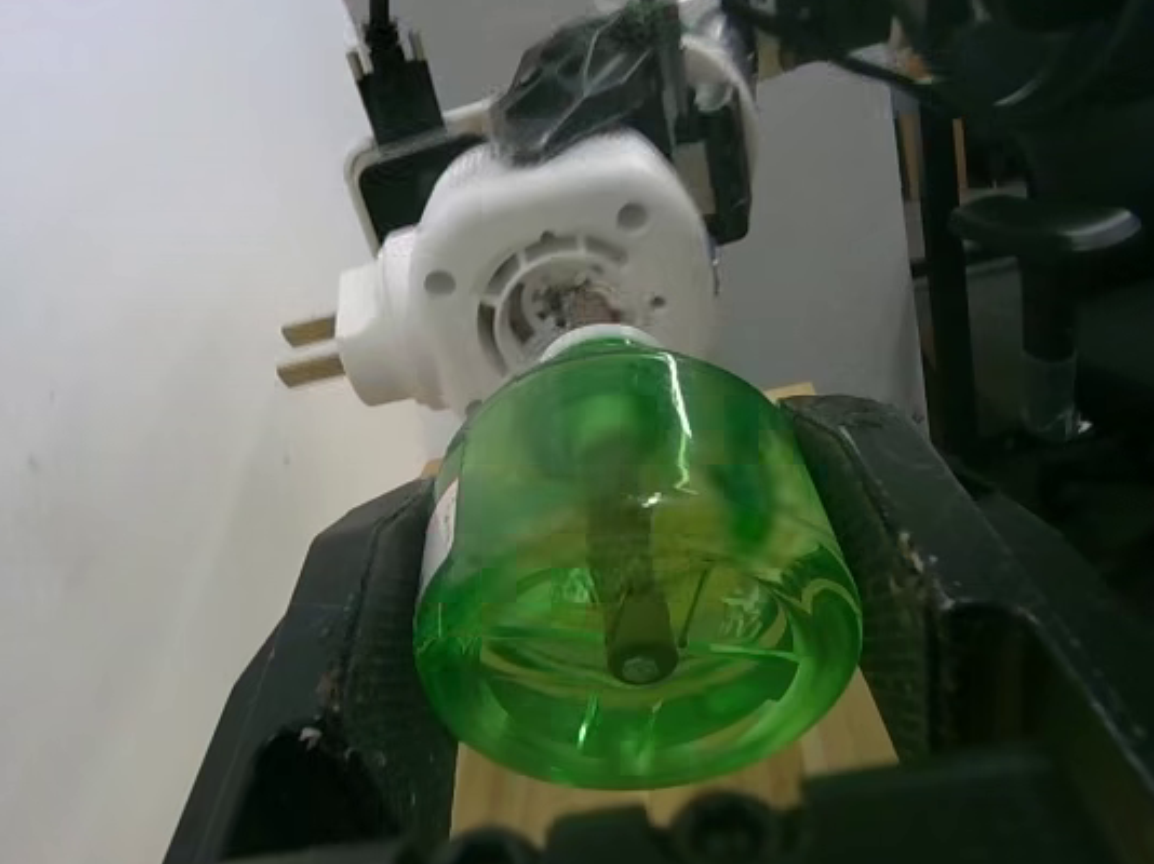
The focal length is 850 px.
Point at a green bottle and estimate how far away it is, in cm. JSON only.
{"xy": [640, 603], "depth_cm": 8.0}
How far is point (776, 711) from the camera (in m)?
0.087
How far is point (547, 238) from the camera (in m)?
0.147
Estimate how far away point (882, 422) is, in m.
0.088
